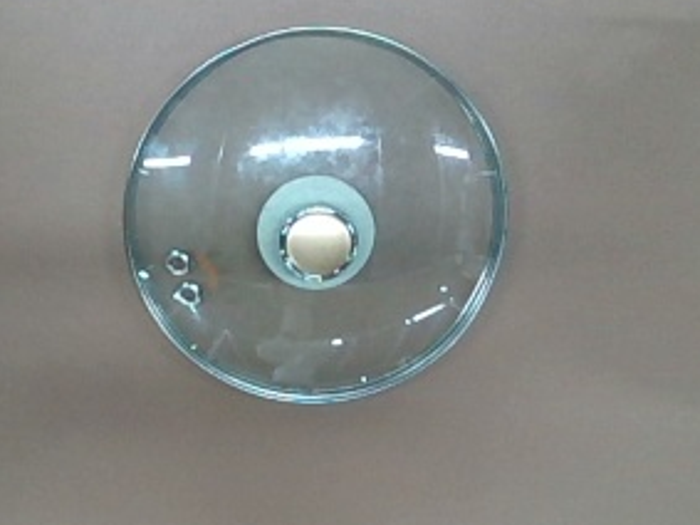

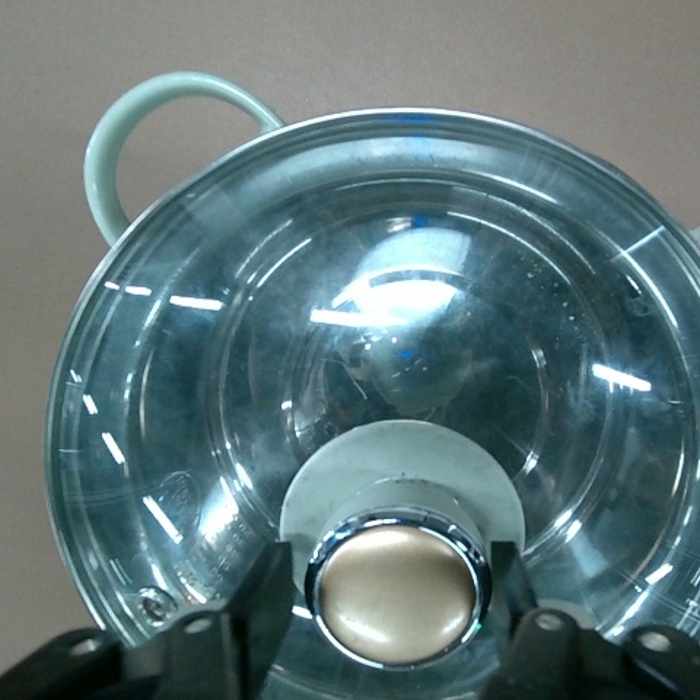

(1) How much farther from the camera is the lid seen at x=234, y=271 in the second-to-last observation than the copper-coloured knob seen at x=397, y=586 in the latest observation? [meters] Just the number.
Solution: 0.469
